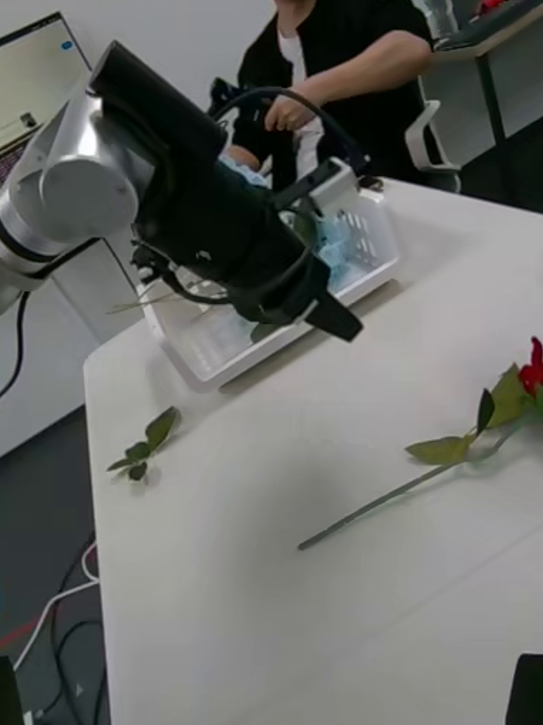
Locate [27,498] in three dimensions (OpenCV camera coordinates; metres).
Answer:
(-1.039, 0.580, 2.309)

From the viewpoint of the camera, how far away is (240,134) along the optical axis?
1448mm

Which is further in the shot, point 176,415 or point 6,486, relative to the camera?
point 6,486

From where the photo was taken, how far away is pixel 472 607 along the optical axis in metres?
0.405

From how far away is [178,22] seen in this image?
2202mm

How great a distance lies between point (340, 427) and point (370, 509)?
12.8cm

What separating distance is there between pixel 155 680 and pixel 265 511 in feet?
0.622

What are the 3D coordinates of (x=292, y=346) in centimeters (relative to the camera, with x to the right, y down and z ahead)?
(2.9, -2.2, 81.1)

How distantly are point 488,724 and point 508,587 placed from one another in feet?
0.317

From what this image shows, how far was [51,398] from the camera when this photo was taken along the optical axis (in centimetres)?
263.1

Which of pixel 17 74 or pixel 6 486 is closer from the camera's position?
pixel 17 74

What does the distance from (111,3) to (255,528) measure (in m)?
2.225

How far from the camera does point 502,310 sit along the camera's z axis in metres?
0.660

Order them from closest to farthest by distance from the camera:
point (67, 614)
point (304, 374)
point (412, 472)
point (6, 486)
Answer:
point (412, 472) → point (304, 374) → point (67, 614) → point (6, 486)

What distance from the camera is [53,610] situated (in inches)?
67.27

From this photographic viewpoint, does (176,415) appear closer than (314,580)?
No

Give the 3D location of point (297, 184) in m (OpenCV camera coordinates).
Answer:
(0.021, -0.148, 0.474)

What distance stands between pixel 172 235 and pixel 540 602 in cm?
37.6

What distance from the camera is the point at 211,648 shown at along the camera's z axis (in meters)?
0.474

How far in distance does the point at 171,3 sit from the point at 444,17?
1004 millimetres

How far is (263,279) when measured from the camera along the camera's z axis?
1.500 ft

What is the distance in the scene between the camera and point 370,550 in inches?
18.97

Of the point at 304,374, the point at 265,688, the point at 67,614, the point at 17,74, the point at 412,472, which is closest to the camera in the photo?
the point at 265,688
